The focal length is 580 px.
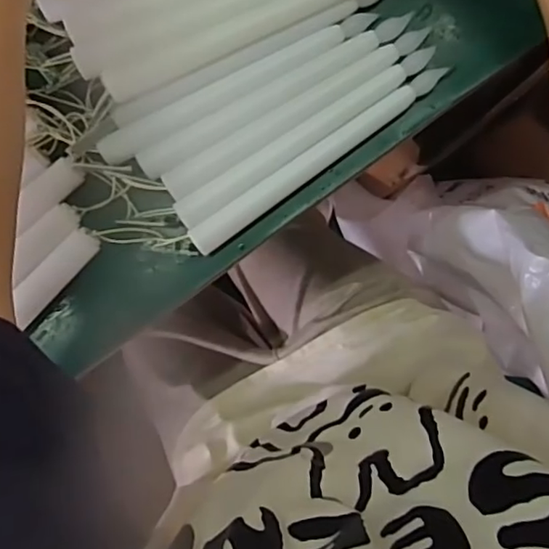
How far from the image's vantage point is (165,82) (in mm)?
333

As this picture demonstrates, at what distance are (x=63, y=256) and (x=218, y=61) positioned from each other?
0.460 feet

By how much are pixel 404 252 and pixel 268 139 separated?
15.26 inches

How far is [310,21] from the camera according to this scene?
0.330 metres

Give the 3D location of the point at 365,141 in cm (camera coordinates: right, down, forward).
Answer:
(5.3, -7.7, 33.7)

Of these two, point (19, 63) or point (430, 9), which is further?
point (430, 9)

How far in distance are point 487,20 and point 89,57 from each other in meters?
0.228

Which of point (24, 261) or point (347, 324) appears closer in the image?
point (24, 261)

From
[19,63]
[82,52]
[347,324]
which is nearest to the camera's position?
[19,63]

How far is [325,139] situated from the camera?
33.5 cm

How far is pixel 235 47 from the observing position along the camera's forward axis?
333mm

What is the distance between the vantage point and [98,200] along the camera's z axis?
1.160 feet

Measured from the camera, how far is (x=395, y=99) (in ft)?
1.087

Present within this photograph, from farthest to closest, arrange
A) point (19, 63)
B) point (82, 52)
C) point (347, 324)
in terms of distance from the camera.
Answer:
point (347, 324), point (82, 52), point (19, 63)

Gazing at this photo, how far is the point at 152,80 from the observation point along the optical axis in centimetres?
33.1

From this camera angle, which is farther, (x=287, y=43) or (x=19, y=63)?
(x=287, y=43)

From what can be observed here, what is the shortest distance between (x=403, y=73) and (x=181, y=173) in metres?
0.138

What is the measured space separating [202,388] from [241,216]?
1.116 ft

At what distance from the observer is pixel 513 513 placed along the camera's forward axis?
235mm

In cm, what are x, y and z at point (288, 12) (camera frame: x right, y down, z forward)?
(0.9, -14.5, 32.9)

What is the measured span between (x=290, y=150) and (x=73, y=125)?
0.120 metres

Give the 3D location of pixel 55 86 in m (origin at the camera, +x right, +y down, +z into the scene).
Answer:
(-0.123, -0.106, 0.347)

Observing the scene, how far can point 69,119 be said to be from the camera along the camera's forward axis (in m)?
0.338
